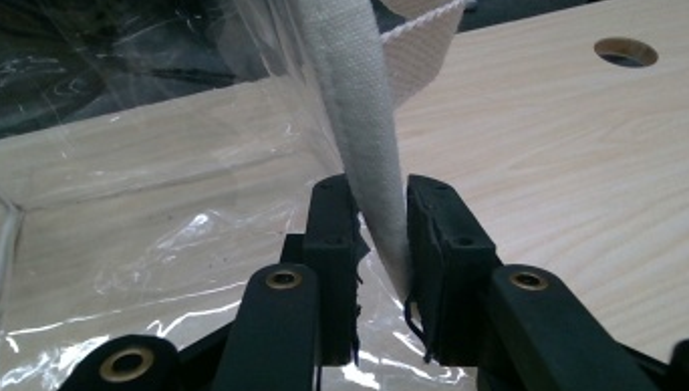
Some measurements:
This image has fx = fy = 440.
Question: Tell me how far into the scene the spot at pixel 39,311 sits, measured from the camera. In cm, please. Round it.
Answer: Maybe 24 centimetres.

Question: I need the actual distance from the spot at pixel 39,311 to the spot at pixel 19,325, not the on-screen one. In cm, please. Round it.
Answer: Close to 1 centimetre.

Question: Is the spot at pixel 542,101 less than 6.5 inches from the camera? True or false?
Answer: false

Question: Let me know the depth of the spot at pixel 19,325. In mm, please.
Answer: Roughly 236 millimetres from the viewpoint.

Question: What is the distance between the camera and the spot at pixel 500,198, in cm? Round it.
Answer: Estimated at 28 centimetres.

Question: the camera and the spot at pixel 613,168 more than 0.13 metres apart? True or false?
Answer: true

